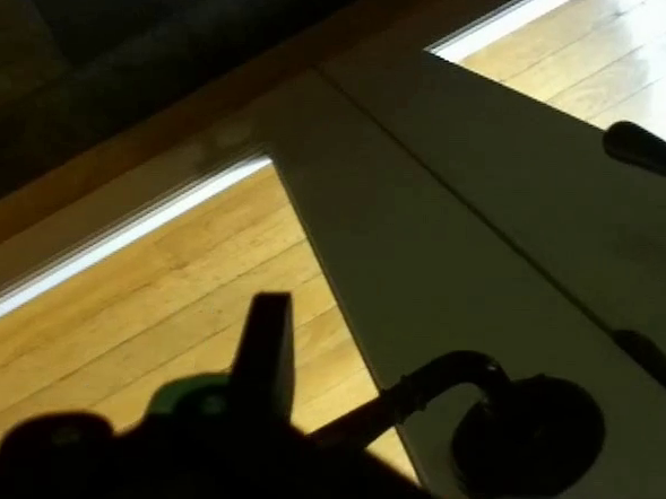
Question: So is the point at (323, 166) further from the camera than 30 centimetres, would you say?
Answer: yes

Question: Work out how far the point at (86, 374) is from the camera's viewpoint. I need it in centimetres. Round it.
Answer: 136 centimetres

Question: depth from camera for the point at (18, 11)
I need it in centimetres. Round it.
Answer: 111 centimetres

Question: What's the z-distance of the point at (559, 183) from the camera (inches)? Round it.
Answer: 21 inches

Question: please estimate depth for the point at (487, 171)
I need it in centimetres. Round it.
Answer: 58 centimetres

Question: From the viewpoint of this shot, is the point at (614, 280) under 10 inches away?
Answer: no

